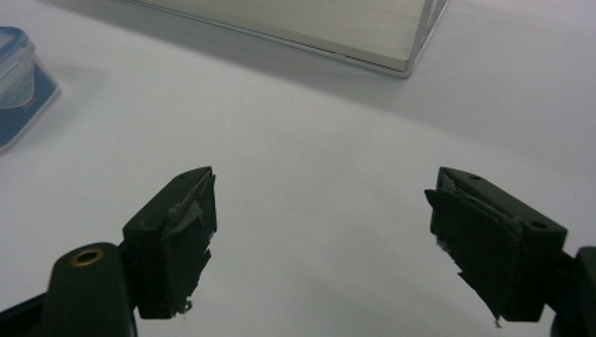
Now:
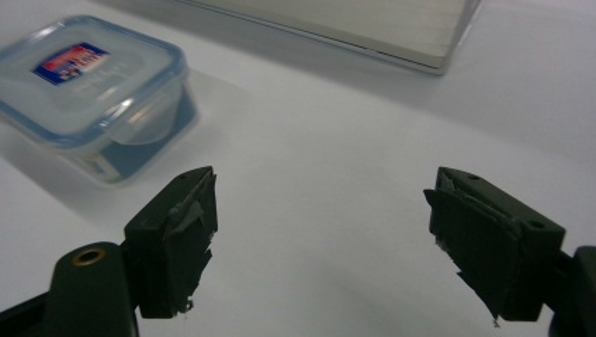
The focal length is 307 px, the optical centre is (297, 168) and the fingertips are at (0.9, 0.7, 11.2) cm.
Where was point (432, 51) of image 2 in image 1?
[395, 54]
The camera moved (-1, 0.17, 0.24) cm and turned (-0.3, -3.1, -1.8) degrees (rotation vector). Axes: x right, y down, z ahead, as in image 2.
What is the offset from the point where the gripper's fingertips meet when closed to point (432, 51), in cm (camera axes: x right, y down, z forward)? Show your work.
In image 1: (395, 54)
Lens distortion: small, but the point shifts too little to triangulate reliably
Estimated depth: about 23.6 cm
Right of the camera: about 10.5 cm
Down from the camera: about -9.1 cm
Offset = (right, down, depth) - fingertips = (10.5, -9.1, 23.6) - (0.9, 0.7, 11.2) = (9.6, -9.8, 12.4) cm
If I closed now, would that point be between the fingertips? no
